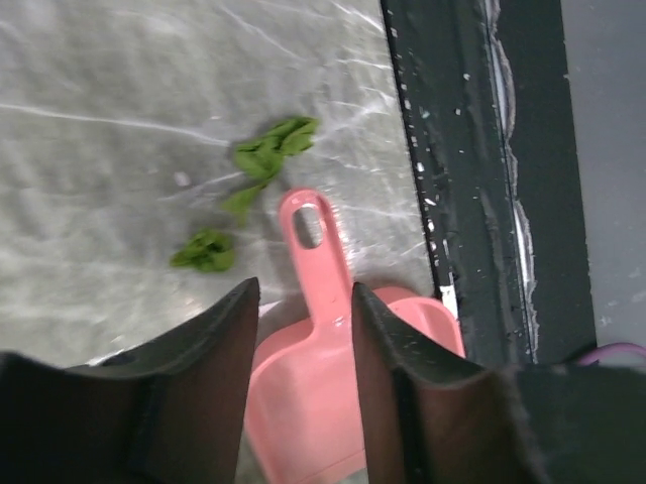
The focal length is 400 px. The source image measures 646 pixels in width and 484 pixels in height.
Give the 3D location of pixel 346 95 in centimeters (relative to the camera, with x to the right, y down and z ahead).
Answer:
(1.5, -8.7, 23.0)

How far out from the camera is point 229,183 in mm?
222

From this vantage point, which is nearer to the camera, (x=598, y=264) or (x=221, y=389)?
(x=221, y=389)

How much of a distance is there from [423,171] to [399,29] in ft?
0.28

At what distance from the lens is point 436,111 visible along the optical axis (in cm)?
24.2

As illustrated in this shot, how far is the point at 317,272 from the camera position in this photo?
21.0 centimetres

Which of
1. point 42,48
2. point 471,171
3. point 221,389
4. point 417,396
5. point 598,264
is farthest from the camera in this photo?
point 598,264

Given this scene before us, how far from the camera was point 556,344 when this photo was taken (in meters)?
0.29

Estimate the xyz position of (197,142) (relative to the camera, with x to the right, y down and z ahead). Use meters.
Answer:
(-0.068, -0.056, 0.215)

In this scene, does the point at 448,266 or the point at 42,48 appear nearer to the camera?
the point at 42,48

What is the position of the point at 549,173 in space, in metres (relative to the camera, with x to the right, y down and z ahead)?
(0.154, -0.048, 0.265)

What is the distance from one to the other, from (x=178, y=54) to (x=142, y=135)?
0.152 feet

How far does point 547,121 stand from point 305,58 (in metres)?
0.16

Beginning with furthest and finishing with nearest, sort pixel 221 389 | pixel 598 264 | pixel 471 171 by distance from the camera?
pixel 598 264, pixel 471 171, pixel 221 389

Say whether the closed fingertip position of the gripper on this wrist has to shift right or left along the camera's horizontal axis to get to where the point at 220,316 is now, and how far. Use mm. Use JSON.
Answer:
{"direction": "left", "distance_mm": 21}

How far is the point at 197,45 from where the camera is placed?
20.7 cm

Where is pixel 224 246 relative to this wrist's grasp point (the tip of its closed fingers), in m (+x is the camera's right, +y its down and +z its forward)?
(-0.047, -0.017, 0.065)

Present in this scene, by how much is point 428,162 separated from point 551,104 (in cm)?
9.5

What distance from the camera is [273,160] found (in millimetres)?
214

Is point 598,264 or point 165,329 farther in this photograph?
point 598,264

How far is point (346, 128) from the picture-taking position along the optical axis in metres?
0.23

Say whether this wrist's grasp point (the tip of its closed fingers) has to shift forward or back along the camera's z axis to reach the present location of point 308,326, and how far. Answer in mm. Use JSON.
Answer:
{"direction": "forward", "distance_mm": 76}

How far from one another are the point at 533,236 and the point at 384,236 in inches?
4.29

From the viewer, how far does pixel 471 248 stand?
0.865 ft

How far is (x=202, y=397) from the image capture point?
0.08 metres

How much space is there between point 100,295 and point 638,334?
38.6cm

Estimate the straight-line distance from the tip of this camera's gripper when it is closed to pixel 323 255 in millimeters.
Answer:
60
